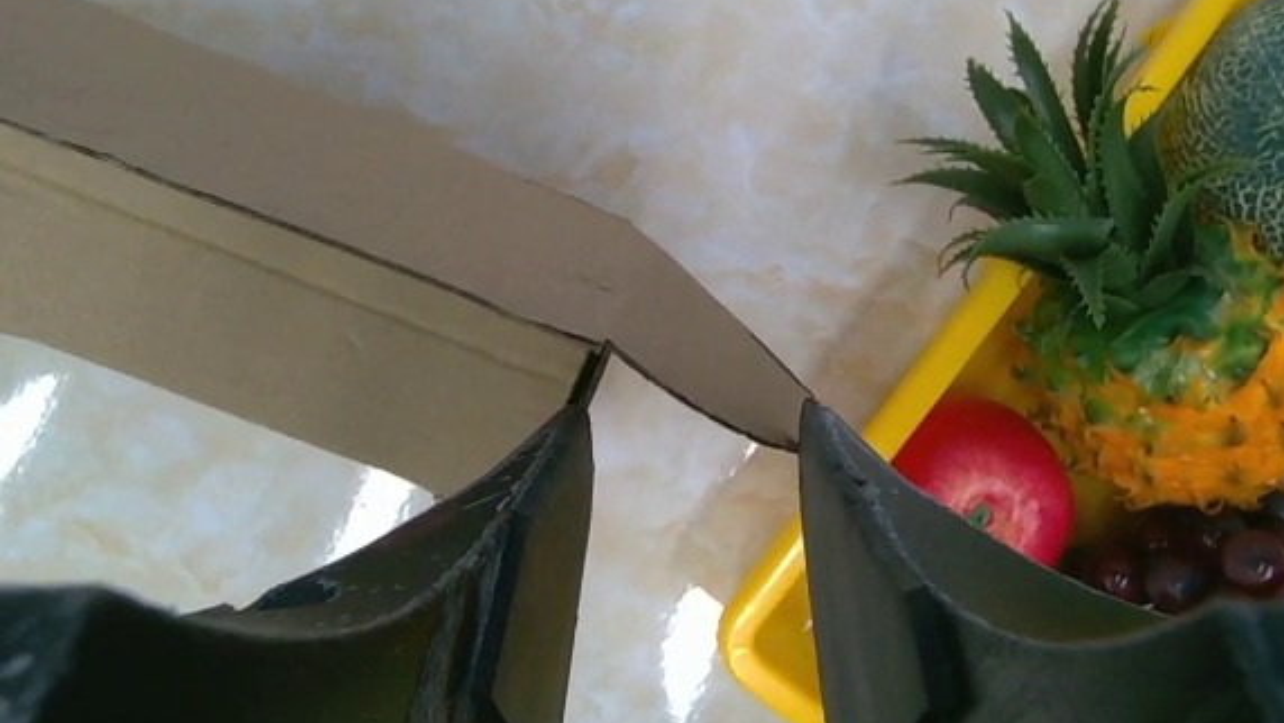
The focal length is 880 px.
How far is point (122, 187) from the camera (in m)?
0.160
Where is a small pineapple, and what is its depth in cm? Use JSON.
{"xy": [1179, 353], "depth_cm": 27.6}
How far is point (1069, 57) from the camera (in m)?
0.390
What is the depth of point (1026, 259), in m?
0.288
